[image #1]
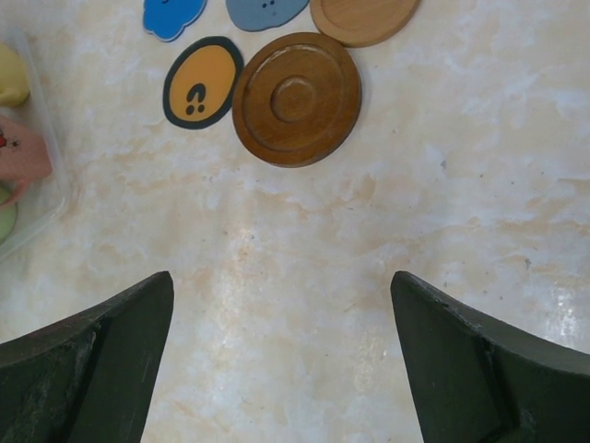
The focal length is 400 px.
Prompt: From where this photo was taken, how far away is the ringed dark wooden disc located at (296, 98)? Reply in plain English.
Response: I'd estimate 324 millimetres.

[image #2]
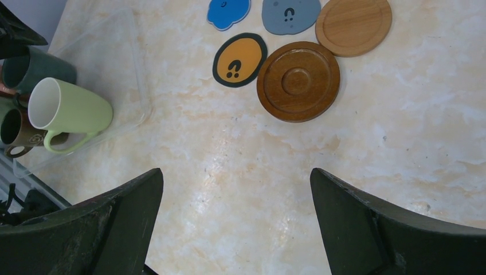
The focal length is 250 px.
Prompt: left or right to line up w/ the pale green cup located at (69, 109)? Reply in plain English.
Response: The answer is left.

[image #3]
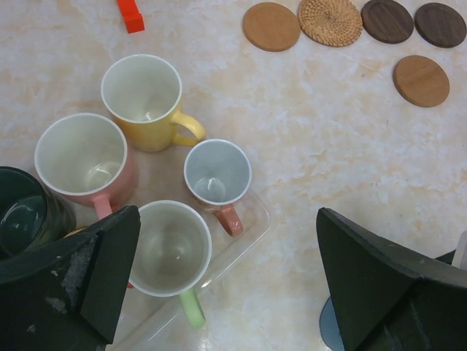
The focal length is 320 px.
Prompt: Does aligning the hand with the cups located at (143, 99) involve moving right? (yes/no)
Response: No.

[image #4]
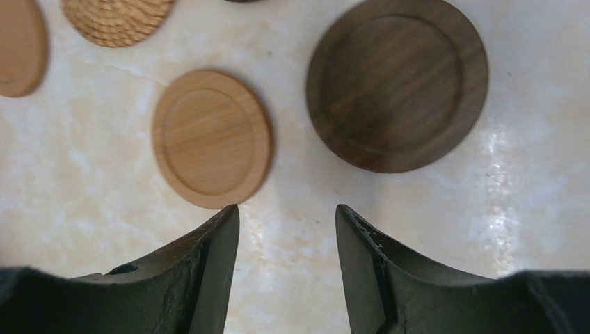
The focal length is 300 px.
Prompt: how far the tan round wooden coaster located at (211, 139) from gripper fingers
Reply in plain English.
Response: 79 millimetres, roughly.

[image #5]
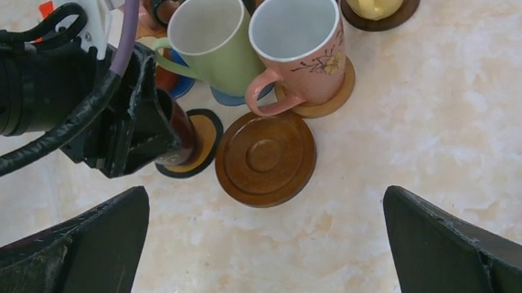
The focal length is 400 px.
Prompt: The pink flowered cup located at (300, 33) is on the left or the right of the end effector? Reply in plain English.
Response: Right, no doubt.

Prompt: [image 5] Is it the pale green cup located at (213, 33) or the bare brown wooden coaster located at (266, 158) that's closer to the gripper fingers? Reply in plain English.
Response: Go with the bare brown wooden coaster.

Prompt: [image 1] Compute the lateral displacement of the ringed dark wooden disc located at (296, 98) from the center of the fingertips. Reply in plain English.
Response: 8 millimetres right to line up with the ringed dark wooden disc located at (296, 98).

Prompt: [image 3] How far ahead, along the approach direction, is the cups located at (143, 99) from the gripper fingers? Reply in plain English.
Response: It's 245 millimetres.

